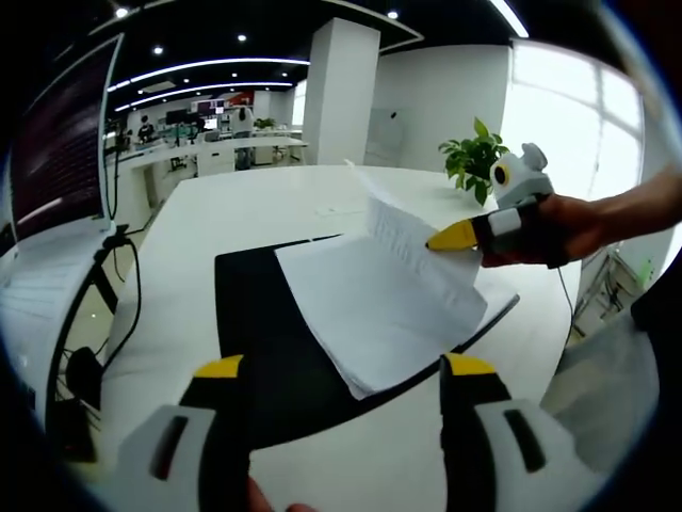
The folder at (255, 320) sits 0.26m from the camera.
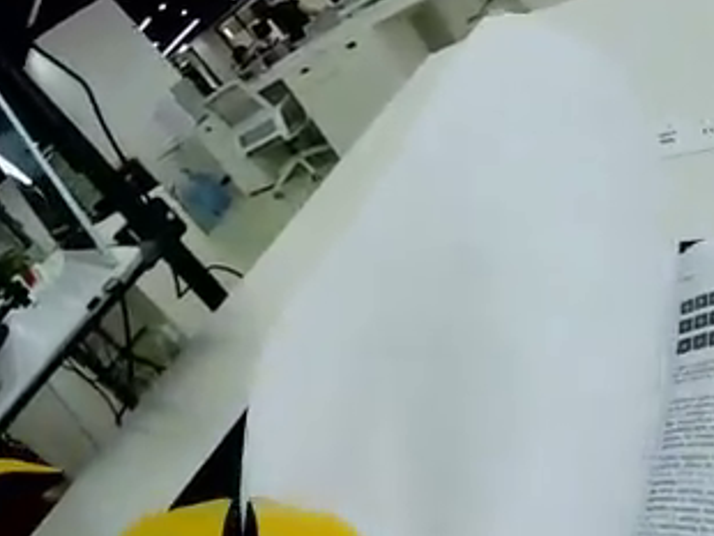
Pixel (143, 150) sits 3.87m from the camera.
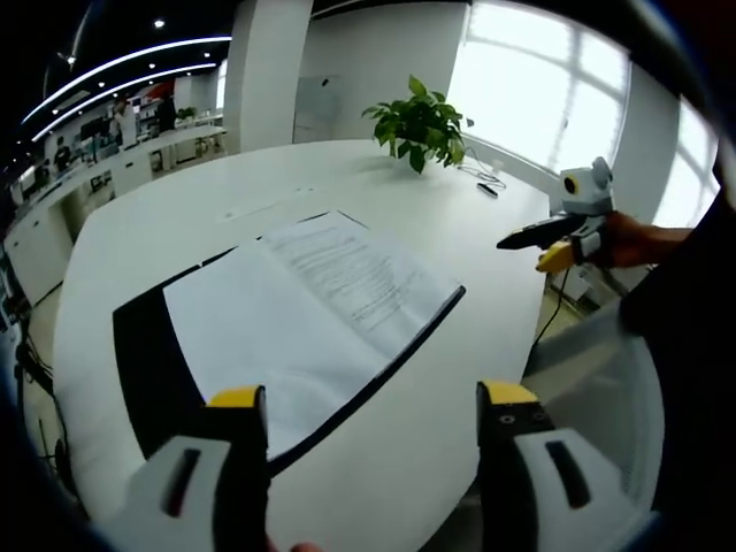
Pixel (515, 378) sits 0.26m from the camera.
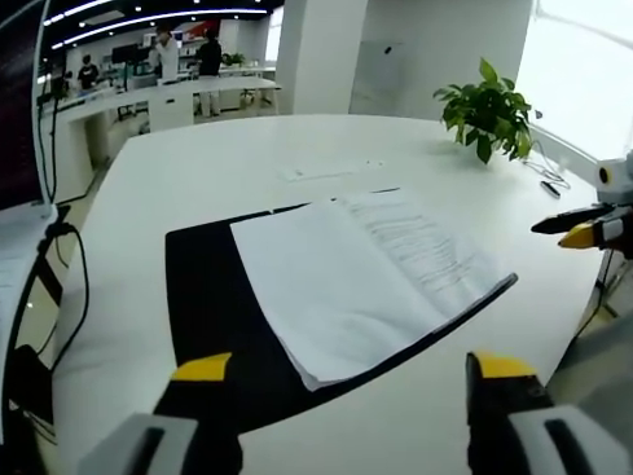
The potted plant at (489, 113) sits 0.72m from the camera.
